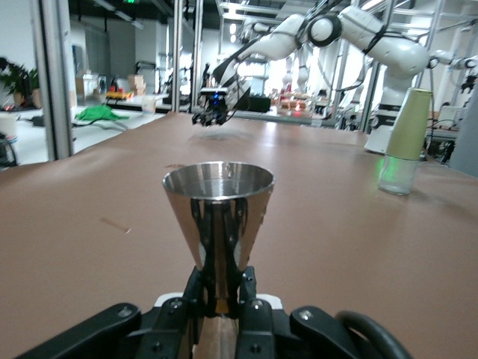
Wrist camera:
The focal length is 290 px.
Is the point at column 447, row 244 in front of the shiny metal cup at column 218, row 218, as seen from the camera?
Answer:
No.
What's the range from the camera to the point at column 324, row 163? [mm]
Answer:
903 mm.
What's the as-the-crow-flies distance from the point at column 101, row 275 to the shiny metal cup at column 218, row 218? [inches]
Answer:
10.2 in.
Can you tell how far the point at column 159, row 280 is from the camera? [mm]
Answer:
306 mm.
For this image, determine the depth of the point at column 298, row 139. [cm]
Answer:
128.2 cm.
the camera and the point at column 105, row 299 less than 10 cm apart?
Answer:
No.
